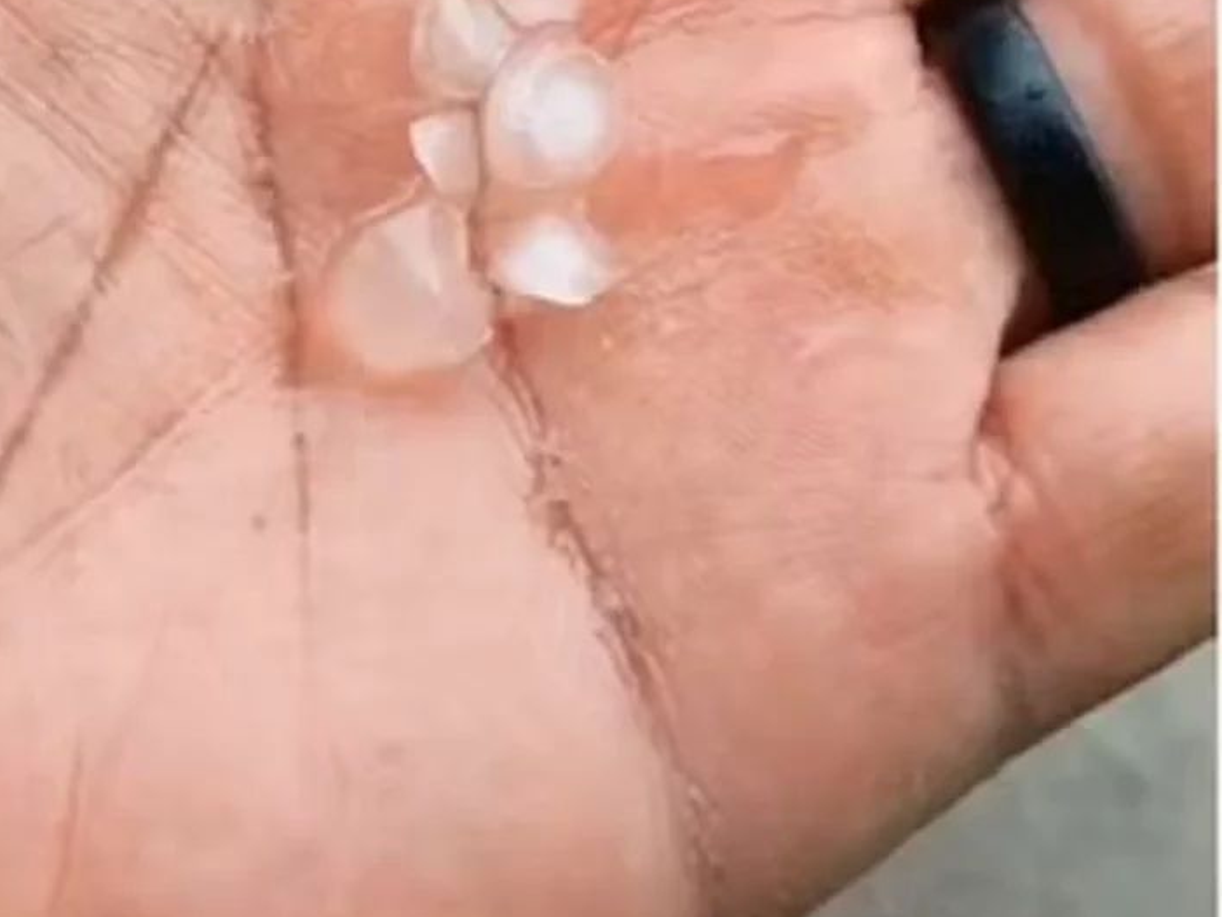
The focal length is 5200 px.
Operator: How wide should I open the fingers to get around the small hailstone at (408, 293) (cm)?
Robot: About 1.1cm.
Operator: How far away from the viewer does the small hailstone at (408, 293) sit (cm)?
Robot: About 32.5cm.
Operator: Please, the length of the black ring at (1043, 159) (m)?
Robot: About 0.021m.
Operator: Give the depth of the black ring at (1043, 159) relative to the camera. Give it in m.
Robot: About 0.330m.
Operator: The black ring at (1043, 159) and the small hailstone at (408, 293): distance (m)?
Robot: About 0.041m.
